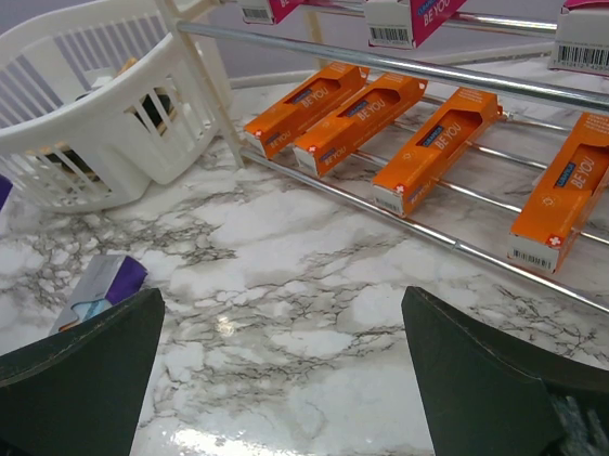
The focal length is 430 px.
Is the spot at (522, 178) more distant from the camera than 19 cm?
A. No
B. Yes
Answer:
B
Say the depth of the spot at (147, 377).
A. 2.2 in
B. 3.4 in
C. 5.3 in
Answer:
C
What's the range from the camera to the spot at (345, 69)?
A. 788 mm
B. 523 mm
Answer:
B
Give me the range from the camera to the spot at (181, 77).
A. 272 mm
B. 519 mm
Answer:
B
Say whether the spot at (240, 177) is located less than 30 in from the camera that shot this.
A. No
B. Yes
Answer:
B
